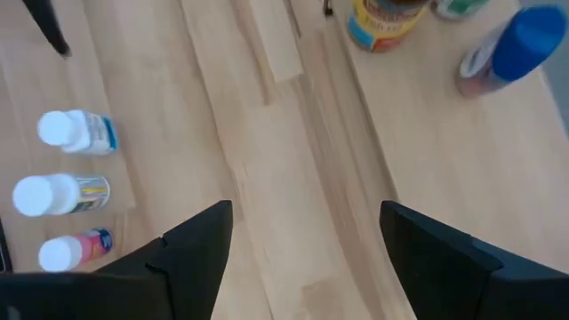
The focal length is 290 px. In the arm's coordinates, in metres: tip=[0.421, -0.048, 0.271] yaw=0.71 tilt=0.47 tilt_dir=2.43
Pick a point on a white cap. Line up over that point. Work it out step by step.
White cap: pixel (60, 252)
Where the gripper would land: (307, 196)
Offset right in the picture ≈ -0.276 m
Offset up in the picture ≈ -0.060 m
Picture right, in the arm's axes = (cos(yaw), sin(yaw)) = (cos(0.71), sin(0.71)) = (0.758, 0.652)
Picture up, in the arm's axes = (-sin(yaw), cos(yaw)) = (-0.652, 0.758)
Move = offset right × picture right + offset up × picture up = -0.276 × (0.758, 0.652) + (-0.060) × (-0.652, 0.758) = (-0.170, -0.225) m
New position = tip + move = (0.421, -0.048) + (-0.170, -0.225) = (0.251, -0.273) m
Distance to move = √((-0.170)² + (-0.225)²) = 0.282 m
Lined up to begin with (within 0.02 m)? 0.282 ≥ 0.02, so no
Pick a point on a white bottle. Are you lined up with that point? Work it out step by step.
White bottle: pixel (76, 130)
Where the gripper would land: (307, 196)
Offset right in the picture ≈ -0.262 m
Offset up in the picture ≈ 0.077 m
Picture right, in the arm's axes = (cos(yaw), sin(yaw)) = (cos(0.71), sin(0.71)) = (0.758, 0.652)
Picture up, in the arm's axes = (-sin(yaw), cos(yaw)) = (-0.652, 0.758)
Move = offset right × picture right + offset up × picture up = -0.262 × (0.758, 0.652) + 0.077 × (-0.652, 0.758) = (-0.249, -0.112) m
New position = tip + move = (0.421, -0.048) + (-0.249, -0.112) = (0.172, -0.160) m
Distance to move = √((-0.249)² + (-0.112)²) = 0.273 m
Lined up (within 0.02 m)? 0.273 ≥ 0.02, so no
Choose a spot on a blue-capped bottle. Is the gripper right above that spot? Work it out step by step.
Blue-capped bottle: pixel (518, 45)
Where the gripper would land: (307, 196)
Offset right in the picture ≈ 0.182 m
Offset up in the picture ≈ 0.131 m
Picture right, in the arm's axes = (cos(yaw), sin(yaw)) = (cos(0.71), sin(0.71)) = (0.758, 0.652)
Picture up, in the arm's axes = (-sin(yaw), cos(yaw)) = (-0.652, 0.758)
Move = offset right × picture right + offset up × picture up = 0.182 × (0.758, 0.652) + 0.131 × (-0.652, 0.758) = (0.053, 0.218) m
New position = tip + move = (0.421, -0.048) + (0.053, 0.218) = (0.474, 0.170) m
Distance to move = √(0.053² + 0.218²) = 0.224 m
Lined up (within 0.02 m)? 0.224 ≥ 0.02, so no
